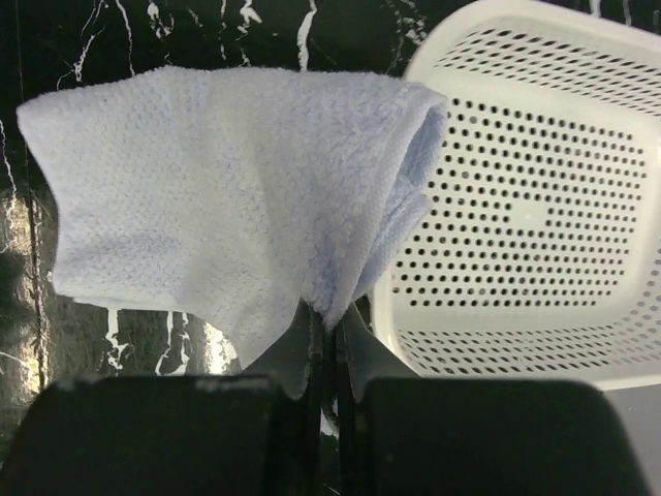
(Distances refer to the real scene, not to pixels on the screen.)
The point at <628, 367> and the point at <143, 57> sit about 42.1 centimeters from each other.
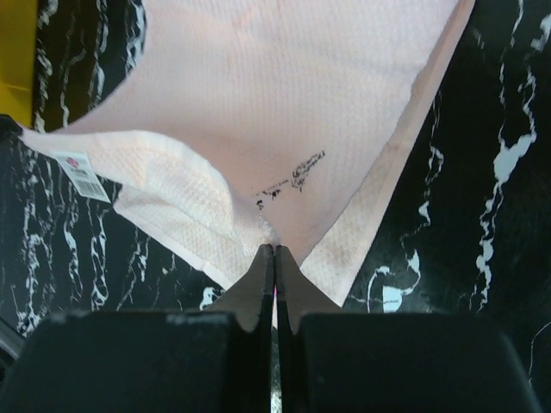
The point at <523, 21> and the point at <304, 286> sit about 19.3 centimeters from each other.
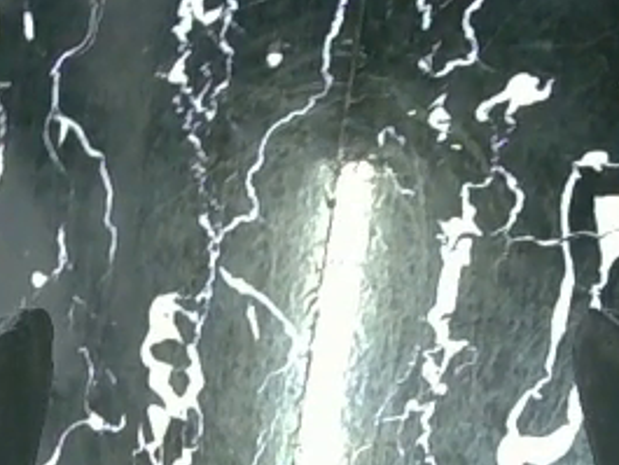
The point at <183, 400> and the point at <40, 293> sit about 7.1 centimeters from each other.
